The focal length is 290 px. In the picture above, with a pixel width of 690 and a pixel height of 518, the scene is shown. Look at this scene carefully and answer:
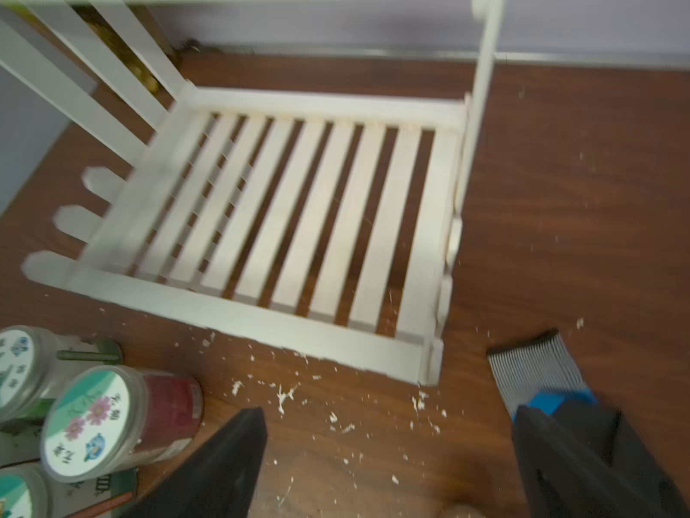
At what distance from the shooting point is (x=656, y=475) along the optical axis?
0.672ft

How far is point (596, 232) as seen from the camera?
30.8cm

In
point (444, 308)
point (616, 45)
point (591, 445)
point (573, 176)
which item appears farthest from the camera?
point (616, 45)

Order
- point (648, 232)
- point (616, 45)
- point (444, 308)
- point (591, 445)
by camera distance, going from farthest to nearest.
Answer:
point (616, 45)
point (648, 232)
point (591, 445)
point (444, 308)

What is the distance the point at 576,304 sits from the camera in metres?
0.286

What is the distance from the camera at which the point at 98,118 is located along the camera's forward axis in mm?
257

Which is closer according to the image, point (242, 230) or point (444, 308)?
point (444, 308)

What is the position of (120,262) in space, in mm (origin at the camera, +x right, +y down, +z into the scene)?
(-194, 3, 280)

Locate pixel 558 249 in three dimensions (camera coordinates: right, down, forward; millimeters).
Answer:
(251, -10, 312)

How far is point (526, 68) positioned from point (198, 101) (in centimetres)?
46.3

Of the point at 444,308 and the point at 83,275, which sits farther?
the point at 83,275

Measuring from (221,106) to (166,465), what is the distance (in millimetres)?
362

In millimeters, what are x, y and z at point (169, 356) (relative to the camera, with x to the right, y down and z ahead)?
(-216, 114, 390)

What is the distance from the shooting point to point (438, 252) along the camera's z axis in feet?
0.674

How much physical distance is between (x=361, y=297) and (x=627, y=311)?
0.950ft

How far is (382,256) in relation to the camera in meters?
0.228

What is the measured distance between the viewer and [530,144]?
0.372m

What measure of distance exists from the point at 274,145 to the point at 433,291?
0.663ft

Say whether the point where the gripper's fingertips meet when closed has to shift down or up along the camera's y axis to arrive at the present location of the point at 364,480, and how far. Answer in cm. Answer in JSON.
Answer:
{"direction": "down", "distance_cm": 15.0}

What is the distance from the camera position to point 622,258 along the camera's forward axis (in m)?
0.291

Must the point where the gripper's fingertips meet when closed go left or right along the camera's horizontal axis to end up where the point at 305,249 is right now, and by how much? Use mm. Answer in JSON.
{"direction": "left", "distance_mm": 47}

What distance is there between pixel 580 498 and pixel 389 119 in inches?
10.46

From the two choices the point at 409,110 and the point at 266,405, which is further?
the point at 266,405

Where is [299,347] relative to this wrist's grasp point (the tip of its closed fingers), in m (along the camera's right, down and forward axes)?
(-0.046, 0.005, 0.109)

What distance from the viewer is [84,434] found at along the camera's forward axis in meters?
0.272

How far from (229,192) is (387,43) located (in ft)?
1.390

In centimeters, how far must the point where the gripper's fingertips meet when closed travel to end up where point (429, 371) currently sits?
9.5
